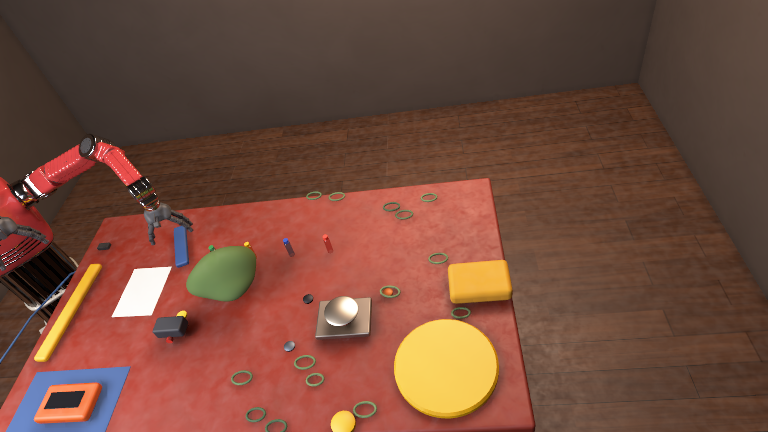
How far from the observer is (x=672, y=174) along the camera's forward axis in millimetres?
2896

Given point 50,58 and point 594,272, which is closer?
point 594,272

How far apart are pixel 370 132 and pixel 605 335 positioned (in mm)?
2067

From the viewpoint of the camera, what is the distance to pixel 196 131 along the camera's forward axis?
12.821ft

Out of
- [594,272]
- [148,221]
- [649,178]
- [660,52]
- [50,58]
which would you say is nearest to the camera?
[148,221]

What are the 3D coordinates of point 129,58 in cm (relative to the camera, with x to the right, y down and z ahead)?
(-173.8, -107.5, 346.7)

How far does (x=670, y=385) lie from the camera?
2.104 meters

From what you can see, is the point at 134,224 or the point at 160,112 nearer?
the point at 134,224

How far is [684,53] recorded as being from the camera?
282.9 cm

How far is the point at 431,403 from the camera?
1427 millimetres

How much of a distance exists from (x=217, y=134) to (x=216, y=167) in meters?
0.411

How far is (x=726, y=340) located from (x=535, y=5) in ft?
7.037

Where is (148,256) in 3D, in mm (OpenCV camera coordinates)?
(-949, 163, 2046)

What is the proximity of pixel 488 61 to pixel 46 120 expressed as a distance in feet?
10.150

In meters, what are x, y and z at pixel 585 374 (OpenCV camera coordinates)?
(0.870, 0.684, 2.192)

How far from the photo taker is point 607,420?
205.0 centimetres

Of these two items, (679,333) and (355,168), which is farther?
(355,168)

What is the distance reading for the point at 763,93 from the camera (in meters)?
2.175

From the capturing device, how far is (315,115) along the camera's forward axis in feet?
12.397

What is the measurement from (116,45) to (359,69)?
1.630 metres

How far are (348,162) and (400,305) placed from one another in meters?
1.889

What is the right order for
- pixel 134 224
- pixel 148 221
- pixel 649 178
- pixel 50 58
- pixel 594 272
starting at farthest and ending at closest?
pixel 50 58 > pixel 649 178 > pixel 594 272 > pixel 134 224 > pixel 148 221

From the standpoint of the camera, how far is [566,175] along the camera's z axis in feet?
9.924
